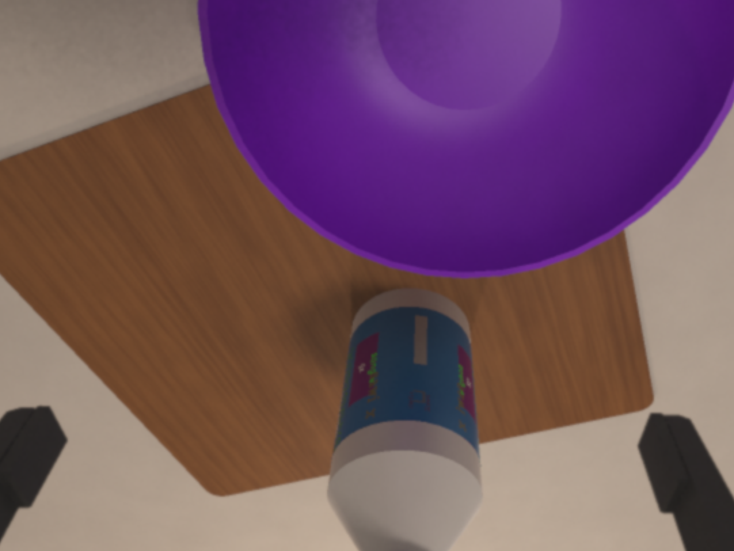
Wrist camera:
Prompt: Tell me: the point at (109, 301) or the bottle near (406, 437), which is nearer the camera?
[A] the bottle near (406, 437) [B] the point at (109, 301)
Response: [A] the bottle near (406, 437)

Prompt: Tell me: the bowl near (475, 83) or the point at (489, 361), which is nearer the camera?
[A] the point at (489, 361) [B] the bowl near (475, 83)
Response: [B] the bowl near (475, 83)

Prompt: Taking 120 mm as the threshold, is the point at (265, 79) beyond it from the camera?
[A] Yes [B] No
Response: [A] Yes

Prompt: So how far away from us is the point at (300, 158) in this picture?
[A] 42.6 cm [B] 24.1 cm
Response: [B] 24.1 cm

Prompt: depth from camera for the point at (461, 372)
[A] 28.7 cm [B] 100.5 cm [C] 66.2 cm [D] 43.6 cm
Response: [A] 28.7 cm

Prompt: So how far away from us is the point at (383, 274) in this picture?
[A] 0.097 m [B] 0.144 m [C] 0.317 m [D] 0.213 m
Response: [C] 0.317 m

